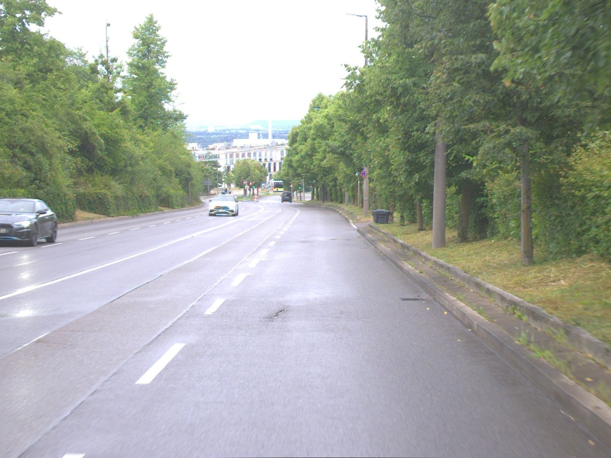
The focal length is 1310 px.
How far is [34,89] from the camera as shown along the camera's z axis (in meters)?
60.6

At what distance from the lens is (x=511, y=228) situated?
27231mm

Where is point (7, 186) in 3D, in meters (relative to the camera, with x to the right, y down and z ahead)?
(-10.97, -1.58, 48.37)

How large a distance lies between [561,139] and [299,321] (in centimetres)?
732

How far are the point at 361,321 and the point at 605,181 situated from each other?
416 centimetres

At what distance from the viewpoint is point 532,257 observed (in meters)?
20.9

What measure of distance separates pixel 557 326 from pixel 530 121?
323 inches

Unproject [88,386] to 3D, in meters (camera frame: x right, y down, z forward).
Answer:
(-1.77, 1.28, 10.69)

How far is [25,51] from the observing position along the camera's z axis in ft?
222

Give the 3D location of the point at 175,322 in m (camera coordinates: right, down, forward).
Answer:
(-1.59, 1.13, 15.99)

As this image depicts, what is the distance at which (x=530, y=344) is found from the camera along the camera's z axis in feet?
40.7

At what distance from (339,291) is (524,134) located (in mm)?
4029

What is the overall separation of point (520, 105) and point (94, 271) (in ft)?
29.1

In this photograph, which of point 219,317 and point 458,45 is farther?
point 458,45

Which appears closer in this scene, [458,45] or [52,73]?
[458,45]

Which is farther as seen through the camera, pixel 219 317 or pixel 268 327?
pixel 219 317

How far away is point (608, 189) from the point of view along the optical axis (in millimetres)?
17551

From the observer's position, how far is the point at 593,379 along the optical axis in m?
10.1

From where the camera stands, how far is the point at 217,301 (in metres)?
19.3

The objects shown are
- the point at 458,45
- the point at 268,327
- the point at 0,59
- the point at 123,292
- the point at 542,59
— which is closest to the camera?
the point at 542,59

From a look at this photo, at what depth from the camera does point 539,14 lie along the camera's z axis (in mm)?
11201

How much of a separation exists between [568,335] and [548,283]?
209 inches

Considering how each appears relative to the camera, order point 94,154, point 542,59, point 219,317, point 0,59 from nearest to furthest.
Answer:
point 542,59 → point 219,317 → point 0,59 → point 94,154
